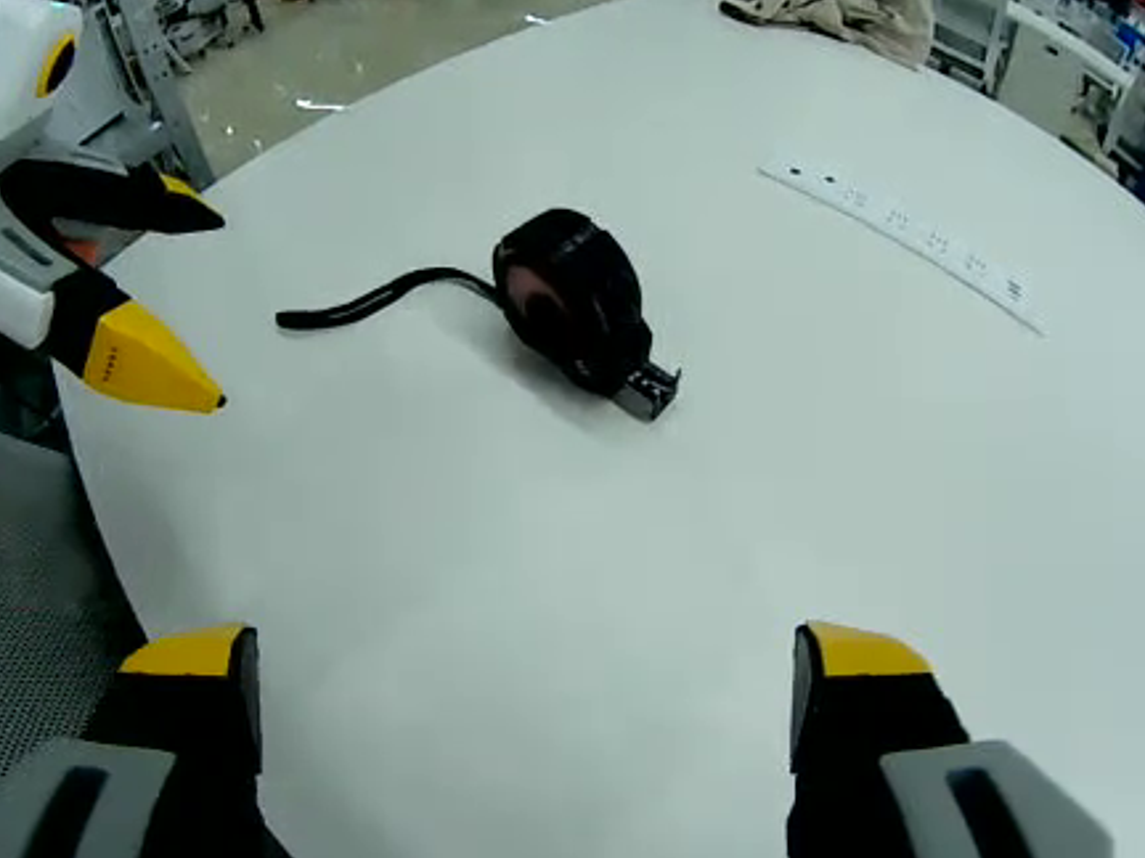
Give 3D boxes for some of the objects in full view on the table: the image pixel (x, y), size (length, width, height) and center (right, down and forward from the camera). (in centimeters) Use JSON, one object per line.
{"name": "black tape measure", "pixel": [565, 287], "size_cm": [22.4, 6.4, 8.4], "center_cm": [-5.2, -6.6, 29.9]}

